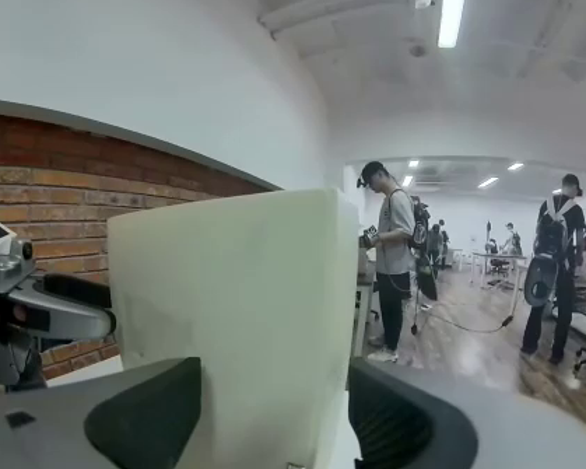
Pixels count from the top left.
(1) In terms of distance from the camera, does the surface at (299, 116) exceed the surface at (441, 301)?
(1) No (2) Yes
Solution: 1
(2) Identify the one closer to the camera: the surface at (280, 87) or the surface at (99, 140).
(1) the surface at (280, 87) (2) the surface at (99, 140)
Solution: 2
(3) Checking: how far is the surface at (410, 349) from my camera right now?
(1) 2.3ft (2) 5.8ft (3) 3.6ft
Solution: 2
